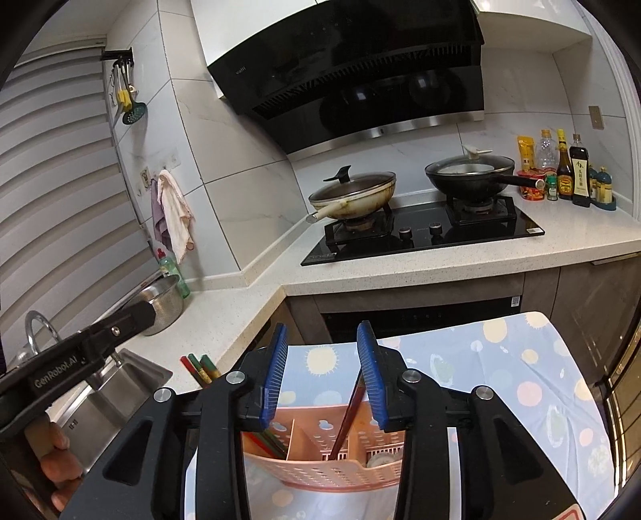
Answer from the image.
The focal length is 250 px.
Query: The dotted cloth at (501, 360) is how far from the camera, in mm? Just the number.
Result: 318
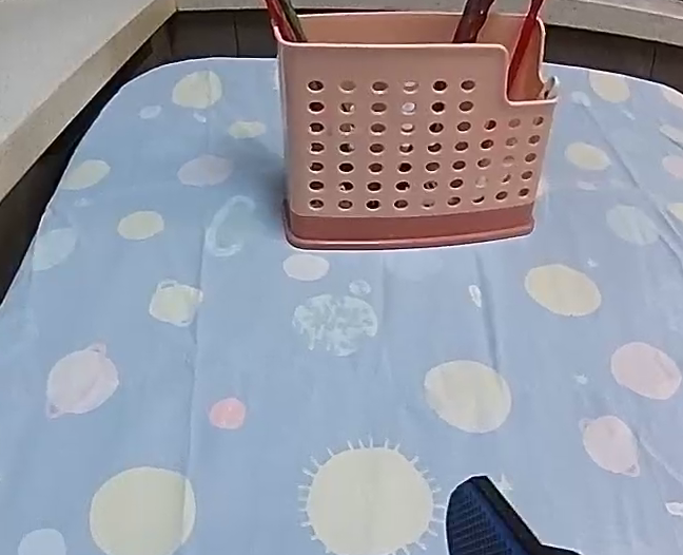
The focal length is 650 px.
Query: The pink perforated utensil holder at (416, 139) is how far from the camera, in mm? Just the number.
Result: 397
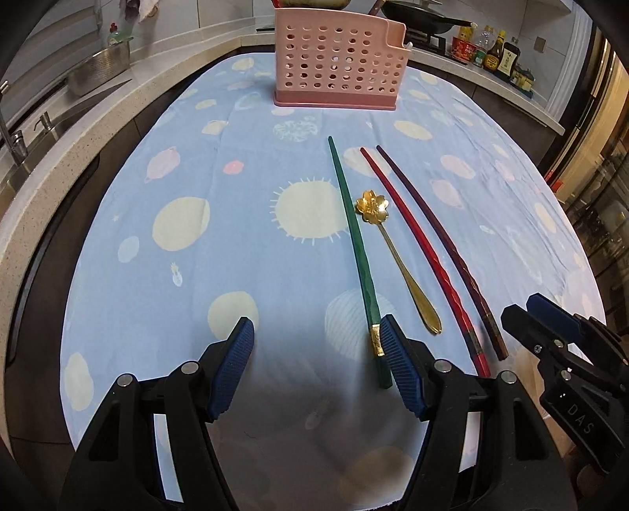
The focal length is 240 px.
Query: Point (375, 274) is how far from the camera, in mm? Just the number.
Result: 160
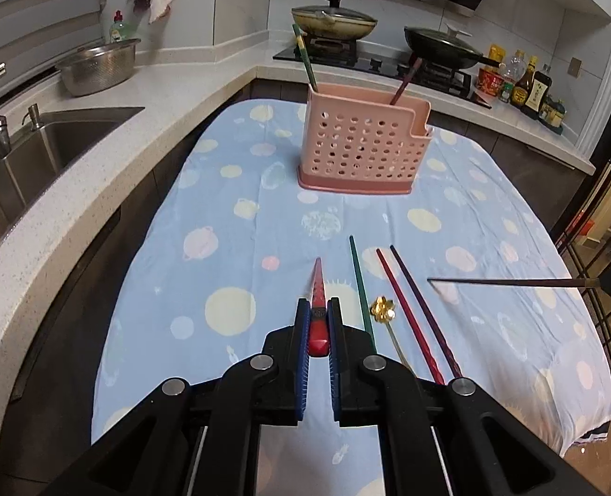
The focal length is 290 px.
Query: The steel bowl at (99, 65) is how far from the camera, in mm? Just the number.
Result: 483
